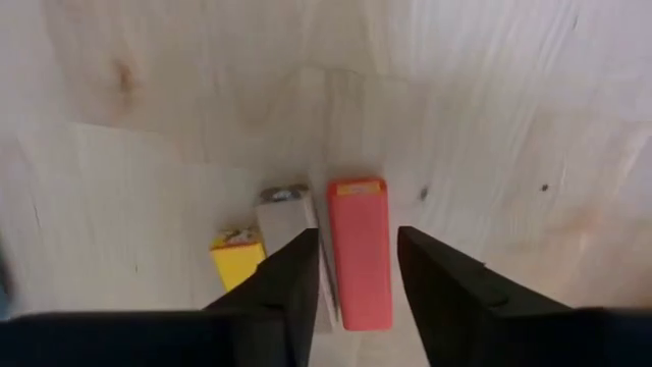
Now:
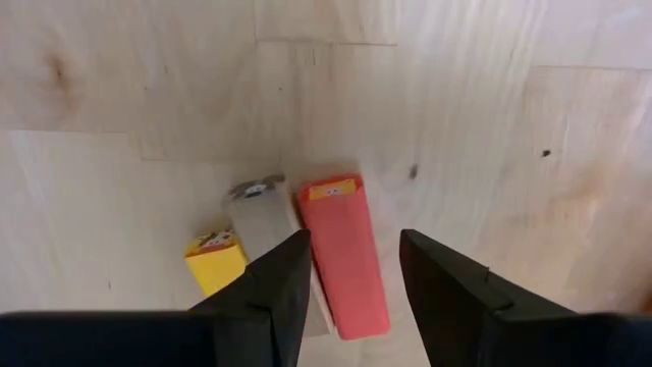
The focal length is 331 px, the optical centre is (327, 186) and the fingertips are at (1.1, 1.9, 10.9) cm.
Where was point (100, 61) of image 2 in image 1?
[161, 70]
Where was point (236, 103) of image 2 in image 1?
[274, 117]
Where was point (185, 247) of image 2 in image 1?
[211, 241]
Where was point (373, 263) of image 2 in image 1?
[385, 263]
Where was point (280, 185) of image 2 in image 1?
[304, 193]
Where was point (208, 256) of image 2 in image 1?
[231, 251]
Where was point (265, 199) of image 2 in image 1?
[289, 204]
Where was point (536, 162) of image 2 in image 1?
[534, 195]
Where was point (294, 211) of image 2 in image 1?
[314, 217]
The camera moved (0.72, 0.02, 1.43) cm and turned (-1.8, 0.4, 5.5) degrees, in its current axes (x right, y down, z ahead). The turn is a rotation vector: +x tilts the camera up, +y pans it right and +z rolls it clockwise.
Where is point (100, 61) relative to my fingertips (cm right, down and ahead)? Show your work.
Same point in image 1: (161, 70)
Lens distortion: small
Without the rotation = (161, 70) rotated by (1.8, -0.4, -5.5) degrees = (145, 75)
Disparity in x = 145 - 100 = 45 px
Pixels from centre = 145 - 327 = -182 px
Depth = (focal length · move right - pixels from centre · move ahead) / disparity = (331 · 0.72 - (-182) · 1.43) / 45 = (238.32 - (-260.26)) / 45 = 498.58 / 45 = 11.1 cm
Right of the camera = (x - centre x) · depth / focal length = (100 - 327) · 11.1 / 331 = -7.6 cm
Down from the camera = (y - centre y) · depth / focal length = (61 - 186) · 11.1 / 331 = -4.2 cm
Offset = (right, down, depth) - fingertips = (-7.6, -4.2, 11.1) - (1.1, 1.9, 10.9) = (-8.7, -6.1, 0.2) cm
Between the fingers? no
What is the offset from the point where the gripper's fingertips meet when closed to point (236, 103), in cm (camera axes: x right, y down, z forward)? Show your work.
Same point in image 1: (274, 117)
Lens distortion: small
Without the rotation = (274, 117) rotated by (1.8, -0.4, -5.5) degrees = (264, 112)
Disparity in x = 264 - 236 = 28 px
Pixels from centre = 264 - 327 = -63 px
Depth = (focal length · move right - pixels from centre · move ahead) / disparity = (331 · 0.72 - (-63) · 1.43) / 28 = (238.32 - (-90.09)) / 28 = 328.41 / 28 = 11.7 cm
Right of the camera = (x - centre x) · depth / focal length = (236 - 327) · 11.7 / 331 = -3.2 cm
Down from the camera = (y - centre y) · depth / focal length = (103 - 186) · 11.7 / 331 = -2.9 cm
Offset = (right, down, depth) - fingertips = (-3.2, -2.9, 11.7) - (1.1, 1.9, 10.9) = (-4.3, -4.8, 0.8) cm
Between the fingers? no
